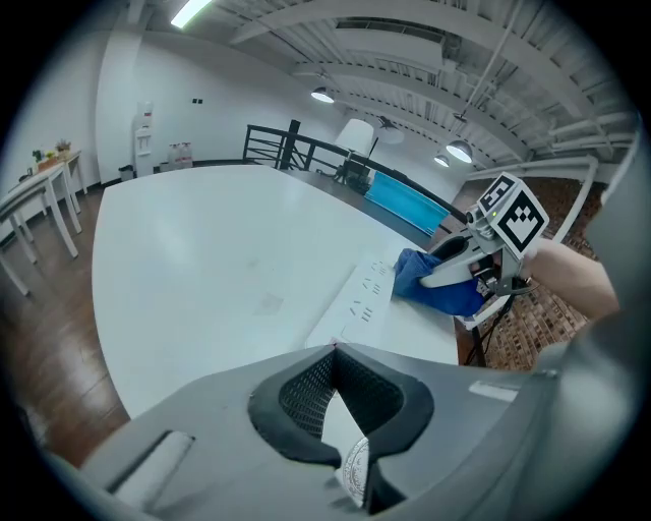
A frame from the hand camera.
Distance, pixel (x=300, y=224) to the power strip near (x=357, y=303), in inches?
7.7
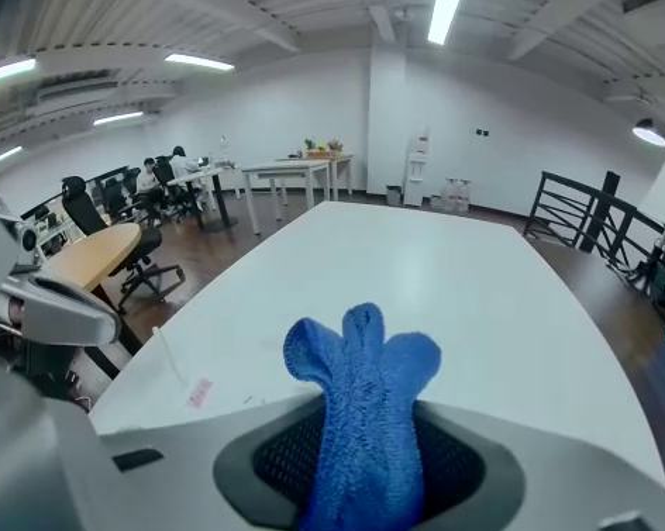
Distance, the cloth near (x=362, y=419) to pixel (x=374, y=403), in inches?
0.3
